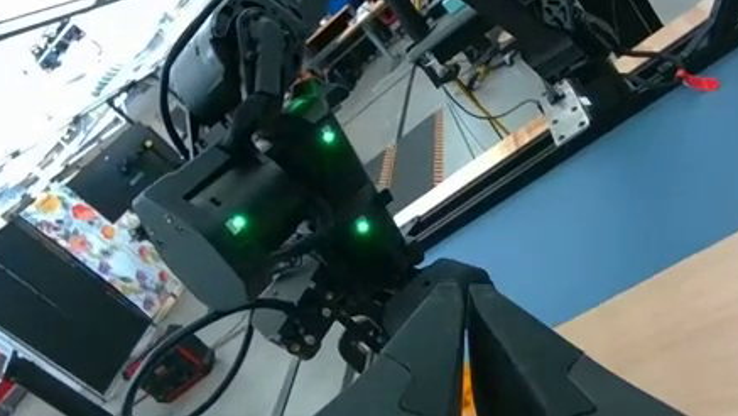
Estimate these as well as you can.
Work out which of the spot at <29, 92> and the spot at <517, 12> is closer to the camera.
The spot at <517, 12>
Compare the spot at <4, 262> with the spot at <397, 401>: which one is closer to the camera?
The spot at <397, 401>
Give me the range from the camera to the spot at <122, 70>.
4.40 metres
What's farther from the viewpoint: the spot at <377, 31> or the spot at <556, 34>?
The spot at <377, 31>
